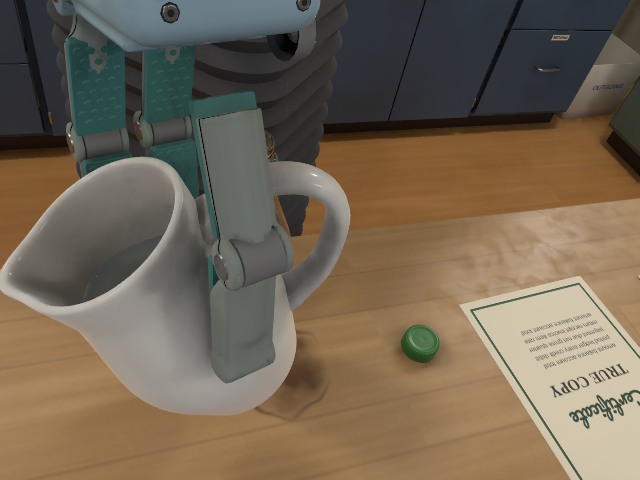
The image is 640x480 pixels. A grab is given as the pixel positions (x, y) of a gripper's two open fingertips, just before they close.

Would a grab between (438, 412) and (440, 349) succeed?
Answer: No

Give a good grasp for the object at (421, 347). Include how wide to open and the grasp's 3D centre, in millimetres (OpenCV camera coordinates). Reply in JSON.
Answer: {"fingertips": [[391, 330], [447, 361]], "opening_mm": 53, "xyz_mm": [85, 91, 485]}

